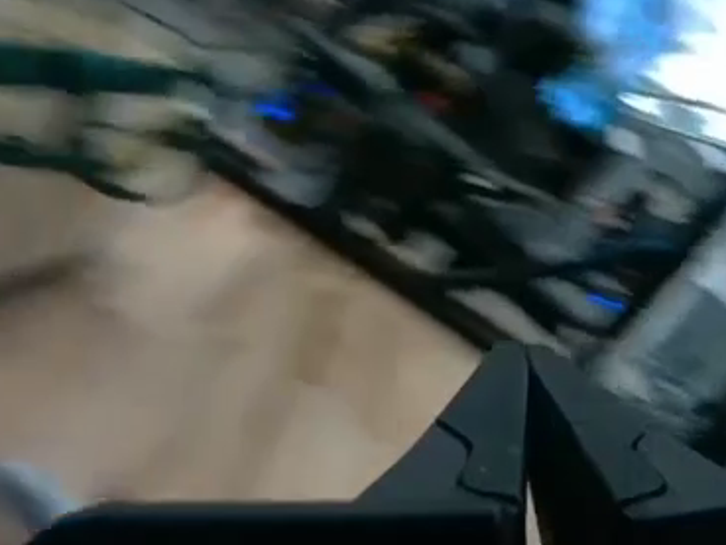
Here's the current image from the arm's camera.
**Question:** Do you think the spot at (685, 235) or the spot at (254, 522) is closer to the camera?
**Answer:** The spot at (254, 522).

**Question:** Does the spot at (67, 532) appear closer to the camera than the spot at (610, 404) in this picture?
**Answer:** Yes.

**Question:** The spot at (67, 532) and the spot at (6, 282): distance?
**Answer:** About 32.9 cm.

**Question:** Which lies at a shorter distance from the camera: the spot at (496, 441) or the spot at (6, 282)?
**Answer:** The spot at (496, 441).

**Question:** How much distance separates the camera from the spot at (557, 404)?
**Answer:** About 7.8 cm.

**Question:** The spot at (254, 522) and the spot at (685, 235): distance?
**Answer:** About 75.6 cm.

